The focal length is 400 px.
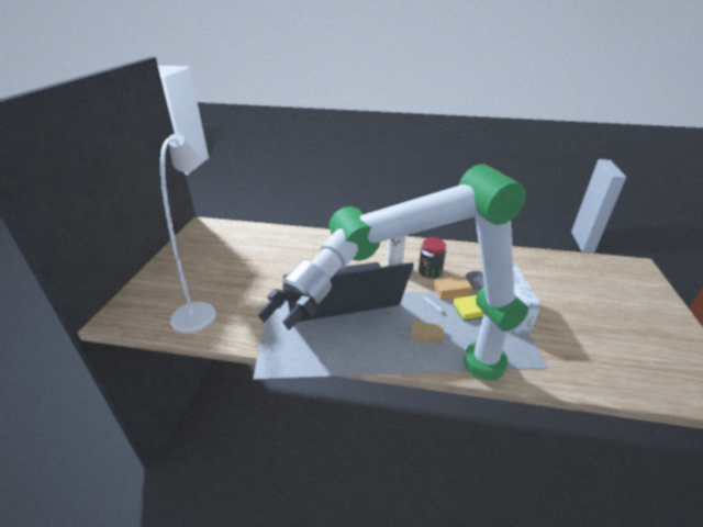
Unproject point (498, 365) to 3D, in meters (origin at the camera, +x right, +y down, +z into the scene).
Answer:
(0.329, 0.228, 0.907)

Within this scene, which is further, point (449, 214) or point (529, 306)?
point (529, 306)

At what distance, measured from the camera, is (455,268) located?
127.0cm

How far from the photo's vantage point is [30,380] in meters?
1.723

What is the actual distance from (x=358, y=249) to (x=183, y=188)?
979 mm

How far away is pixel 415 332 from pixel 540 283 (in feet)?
1.527

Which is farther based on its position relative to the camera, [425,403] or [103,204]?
[425,403]

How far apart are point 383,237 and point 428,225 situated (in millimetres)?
81

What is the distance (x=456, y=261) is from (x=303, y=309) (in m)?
0.802

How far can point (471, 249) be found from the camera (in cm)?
135.7

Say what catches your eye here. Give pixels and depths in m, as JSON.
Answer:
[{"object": "block", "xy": [452, 288], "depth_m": 1.134}, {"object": "jar", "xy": [432, 258], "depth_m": 1.176}, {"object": "box", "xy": [427, 332], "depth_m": 1.009}, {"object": "laptop", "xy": [363, 289], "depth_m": 1.005}]

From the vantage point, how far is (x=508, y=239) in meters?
0.694

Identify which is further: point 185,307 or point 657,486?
point 657,486

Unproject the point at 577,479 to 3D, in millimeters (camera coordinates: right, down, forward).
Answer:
(778, 744, 1392)

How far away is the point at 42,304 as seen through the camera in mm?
2118

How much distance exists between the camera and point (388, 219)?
27.33 inches

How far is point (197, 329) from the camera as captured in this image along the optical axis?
1031mm

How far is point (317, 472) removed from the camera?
4.617ft
